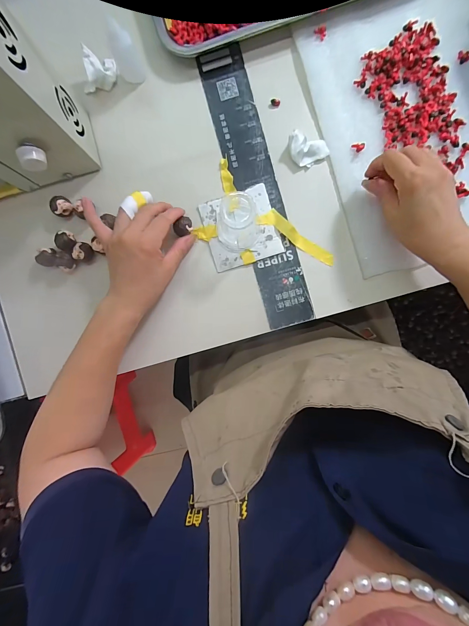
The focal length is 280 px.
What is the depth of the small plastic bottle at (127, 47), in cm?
32.8
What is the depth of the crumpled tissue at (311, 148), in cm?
34.3
